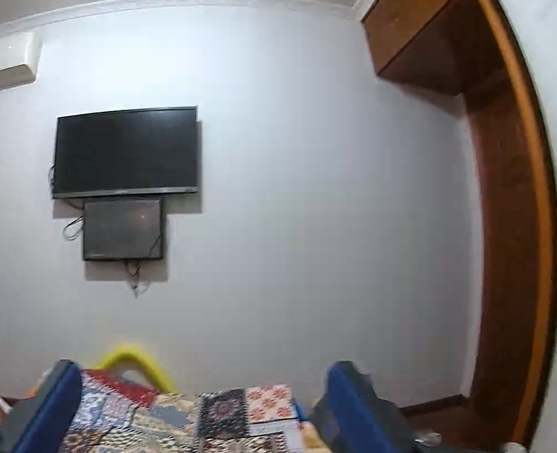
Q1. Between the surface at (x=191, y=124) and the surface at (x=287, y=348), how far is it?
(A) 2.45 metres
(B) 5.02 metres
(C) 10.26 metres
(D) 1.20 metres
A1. (D) 1.20 metres

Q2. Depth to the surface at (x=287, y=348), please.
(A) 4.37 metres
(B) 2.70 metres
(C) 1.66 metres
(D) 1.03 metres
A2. (C) 1.66 metres

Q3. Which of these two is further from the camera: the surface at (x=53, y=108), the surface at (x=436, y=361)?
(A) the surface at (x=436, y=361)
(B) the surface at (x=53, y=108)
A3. (A) the surface at (x=436, y=361)

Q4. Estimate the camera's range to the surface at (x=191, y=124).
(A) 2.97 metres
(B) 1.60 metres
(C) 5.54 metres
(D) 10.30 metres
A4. (B) 1.60 metres

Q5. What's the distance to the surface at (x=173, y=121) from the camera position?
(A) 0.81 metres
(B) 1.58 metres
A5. (B) 1.58 metres

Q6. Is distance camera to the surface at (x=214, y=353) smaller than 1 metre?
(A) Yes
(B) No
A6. (B) No

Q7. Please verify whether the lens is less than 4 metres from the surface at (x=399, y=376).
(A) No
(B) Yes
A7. (B) Yes

